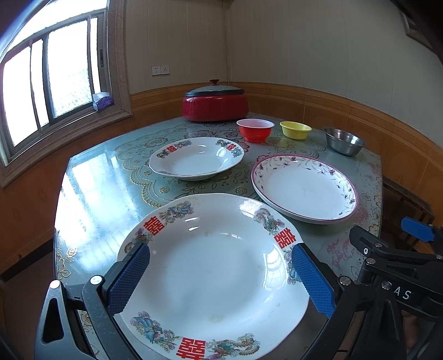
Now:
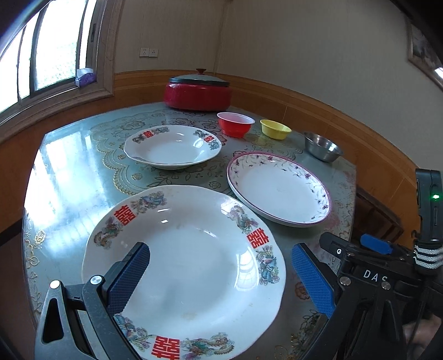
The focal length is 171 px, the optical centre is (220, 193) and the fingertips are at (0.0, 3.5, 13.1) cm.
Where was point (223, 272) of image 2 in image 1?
[251, 274]
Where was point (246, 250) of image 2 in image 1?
[273, 249]
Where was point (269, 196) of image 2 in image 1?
[295, 196]
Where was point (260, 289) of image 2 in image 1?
[289, 288]
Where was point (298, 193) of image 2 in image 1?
[323, 190]
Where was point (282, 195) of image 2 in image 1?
[308, 194]
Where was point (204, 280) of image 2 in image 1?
[232, 282]
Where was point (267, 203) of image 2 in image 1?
[293, 203]
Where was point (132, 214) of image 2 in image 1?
[161, 224]
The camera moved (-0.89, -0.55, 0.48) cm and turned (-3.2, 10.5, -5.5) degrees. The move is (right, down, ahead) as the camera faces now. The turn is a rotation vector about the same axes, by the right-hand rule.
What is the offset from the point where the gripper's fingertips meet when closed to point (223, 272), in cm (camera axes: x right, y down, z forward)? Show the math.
Same point in image 1: (251, 274)
Lens distortion: too large to triangulate
Depth ~ 17.0 cm
Right of the camera ~ 0.3 cm
Down from the camera ~ 8.6 cm
Offset = (right, down, depth) - fingertips = (0.3, 8.6, 17.0) - (0.0, 3.5, 13.1) = (0.3, 5.1, 3.9) cm
Between the fingers? no
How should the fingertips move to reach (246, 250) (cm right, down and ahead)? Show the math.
Same point in image 1: (273, 249)
Lens distortion: too large to triangulate
Depth ~ 18.0 cm
Right of the camera ~ 2.9 cm
Down from the camera ~ 6.3 cm
Offset = (right, down, depth) - fingertips = (2.9, 6.3, 18.0) - (0.0, 3.5, 13.1) = (2.9, 2.8, 4.9) cm
Between the fingers? no
